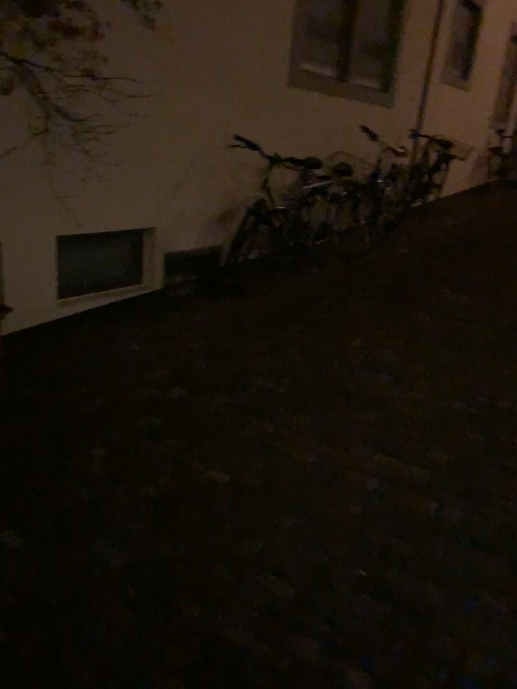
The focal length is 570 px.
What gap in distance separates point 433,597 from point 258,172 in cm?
360

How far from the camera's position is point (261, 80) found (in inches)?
172

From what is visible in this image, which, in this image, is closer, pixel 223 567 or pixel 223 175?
pixel 223 567

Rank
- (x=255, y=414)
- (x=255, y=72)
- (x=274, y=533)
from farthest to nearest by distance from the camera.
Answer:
(x=255, y=72) → (x=255, y=414) → (x=274, y=533)

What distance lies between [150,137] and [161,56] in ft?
1.54

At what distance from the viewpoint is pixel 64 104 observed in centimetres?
284

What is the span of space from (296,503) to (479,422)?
110 cm

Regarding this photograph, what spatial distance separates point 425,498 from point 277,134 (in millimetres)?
3335

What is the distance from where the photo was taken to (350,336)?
366 centimetres

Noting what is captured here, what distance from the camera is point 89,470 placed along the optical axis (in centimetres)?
231

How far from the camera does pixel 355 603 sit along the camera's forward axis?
170 centimetres

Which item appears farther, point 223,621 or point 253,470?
point 253,470

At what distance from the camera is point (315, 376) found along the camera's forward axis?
3119 mm

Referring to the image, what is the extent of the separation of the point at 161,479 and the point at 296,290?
252 cm

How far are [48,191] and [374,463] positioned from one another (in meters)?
2.23

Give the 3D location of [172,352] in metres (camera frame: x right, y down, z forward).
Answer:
(-0.50, 0.09, 3.35)

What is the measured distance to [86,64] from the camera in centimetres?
288

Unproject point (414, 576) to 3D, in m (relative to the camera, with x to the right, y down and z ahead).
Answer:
(0.50, 0.76, 1.81)

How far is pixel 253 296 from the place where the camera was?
4.34m

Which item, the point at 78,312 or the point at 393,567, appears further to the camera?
the point at 78,312

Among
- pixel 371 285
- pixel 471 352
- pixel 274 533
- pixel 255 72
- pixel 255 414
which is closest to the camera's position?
pixel 274 533

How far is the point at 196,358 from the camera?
130 inches

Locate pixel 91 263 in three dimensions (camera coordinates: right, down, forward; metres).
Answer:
(-1.06, -0.47, 3.64)
